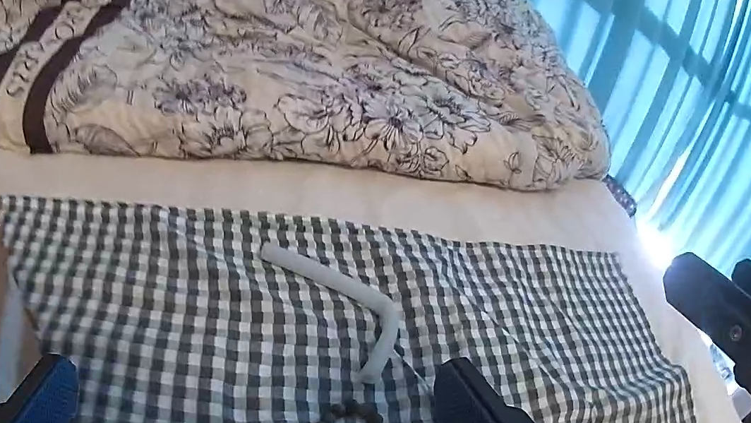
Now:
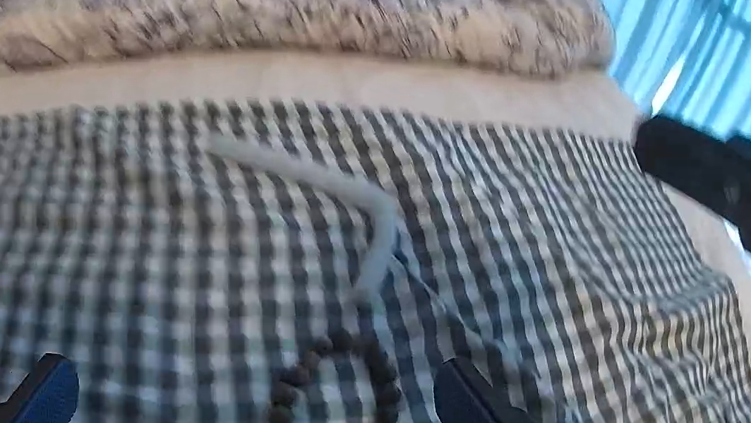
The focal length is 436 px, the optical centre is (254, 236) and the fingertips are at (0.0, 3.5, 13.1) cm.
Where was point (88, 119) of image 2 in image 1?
[164, 217]
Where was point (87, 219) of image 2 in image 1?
[165, 301]
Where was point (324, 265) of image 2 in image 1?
[342, 352]
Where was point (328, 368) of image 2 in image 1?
out of view
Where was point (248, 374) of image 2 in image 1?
out of view
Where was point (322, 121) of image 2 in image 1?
[349, 237]
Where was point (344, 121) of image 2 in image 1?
[366, 239]
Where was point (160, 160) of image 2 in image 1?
[223, 260]
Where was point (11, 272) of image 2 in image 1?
[105, 336]
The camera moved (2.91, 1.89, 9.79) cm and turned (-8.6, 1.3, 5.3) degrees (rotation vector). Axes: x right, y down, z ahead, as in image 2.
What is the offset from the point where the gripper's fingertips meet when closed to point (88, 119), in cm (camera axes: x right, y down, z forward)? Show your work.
In image 1: (164, 217)
Lens distortion: too large to triangulate
Depth ≈ 32.4 cm
Right of the camera ≈ -13.3 cm
Down from the camera ≈ -9.4 cm
Offset = (right, down, depth) − fingertips = (-13.3, -9.4, 32.4) − (0.0, 3.5, 13.1) = (-13.3, -12.9, 19.3) cm
If I closed now, would that point be between the fingertips? no
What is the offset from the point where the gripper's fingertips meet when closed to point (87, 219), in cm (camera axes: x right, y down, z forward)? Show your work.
In image 1: (165, 301)
Lens distortion: too large to triangulate
Depth ≈ 27.2 cm
Right of the camera ≈ -10.9 cm
Down from the camera ≈ -1.1 cm
Offset = (right, down, depth) − fingertips = (-10.9, -1.1, 27.2) − (0.0, 3.5, 13.1) = (-10.9, -4.6, 14.1) cm
If I closed now, would that point be between the fingertips? no
